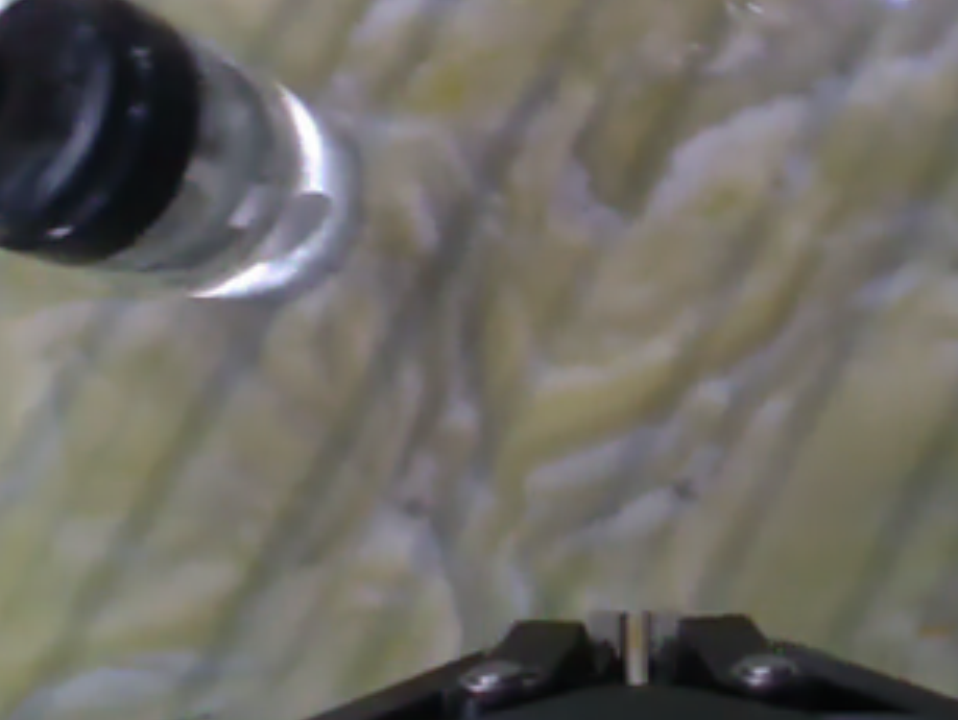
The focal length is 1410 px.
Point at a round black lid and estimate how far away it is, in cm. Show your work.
Position in the image: (54, 98)
Endpoints: (10, 4), (10, 248)
Apparent span = 248 − 4 = 244 px
Real span ≈ 5.5 cm
Distance = focal length × real span / apparent span = 1410 × 5.5 / 244 = 31.8 cm
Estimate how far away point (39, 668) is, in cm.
42.3
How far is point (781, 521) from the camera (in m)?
0.43
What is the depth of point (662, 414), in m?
0.43
